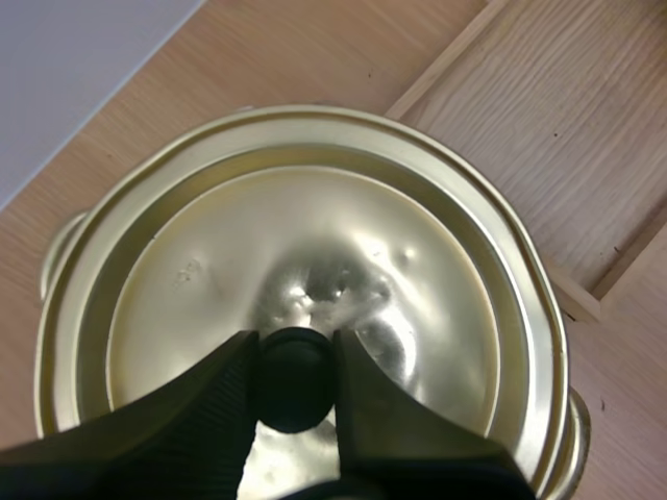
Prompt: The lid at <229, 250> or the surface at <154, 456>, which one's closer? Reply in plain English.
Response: Between the surface at <154, 456> and the lid at <229, 250>, the lens is nearest to the surface at <154, 456>.

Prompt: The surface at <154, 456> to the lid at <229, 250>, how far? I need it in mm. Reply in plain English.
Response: The estimated distance from the lid at <229, 250> to the surface at <154, 456> is 88 mm.

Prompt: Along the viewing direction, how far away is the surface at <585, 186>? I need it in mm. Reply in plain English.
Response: The distance between the lens and the surface at <585, 186> is 234 mm.

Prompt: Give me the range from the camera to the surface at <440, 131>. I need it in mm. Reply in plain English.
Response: Seen from the camera, the surface at <440, 131> lies at a depth of 241 mm.

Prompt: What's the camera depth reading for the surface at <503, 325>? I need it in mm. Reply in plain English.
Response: The distance between the lens and the surface at <503, 325> is 140 mm.

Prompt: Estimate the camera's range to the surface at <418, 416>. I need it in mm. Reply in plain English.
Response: The camera sees the surface at <418, 416> at a depth of 74 mm.

